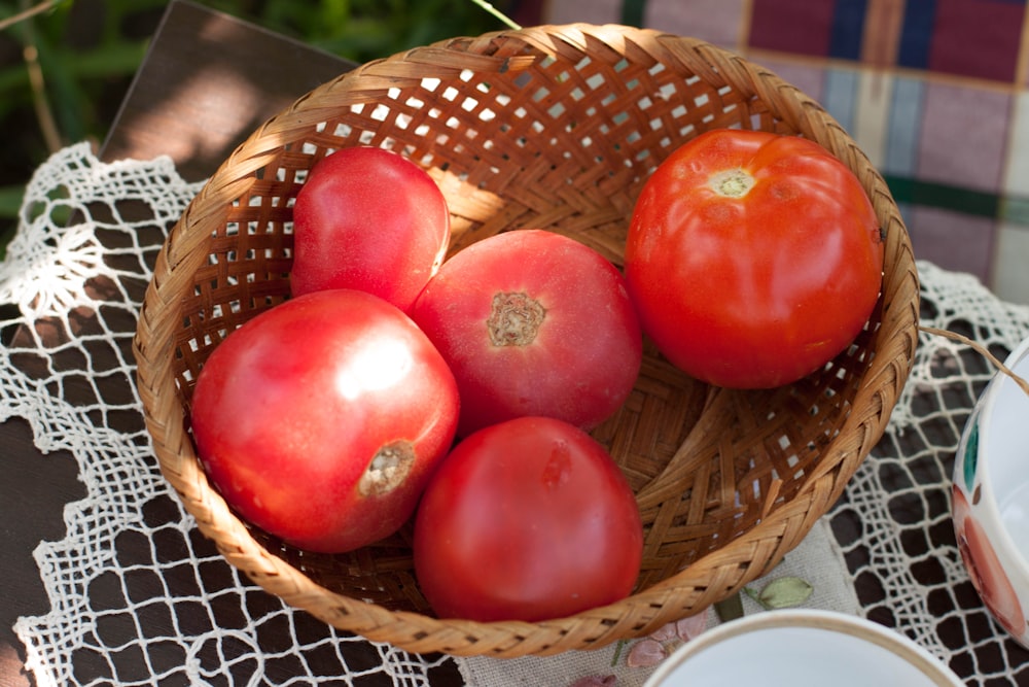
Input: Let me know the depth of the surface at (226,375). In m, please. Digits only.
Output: 0.478
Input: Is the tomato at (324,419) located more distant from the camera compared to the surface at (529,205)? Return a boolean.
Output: False
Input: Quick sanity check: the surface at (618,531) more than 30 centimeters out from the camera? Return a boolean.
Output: True
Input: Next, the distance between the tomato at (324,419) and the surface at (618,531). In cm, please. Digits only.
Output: 10.2
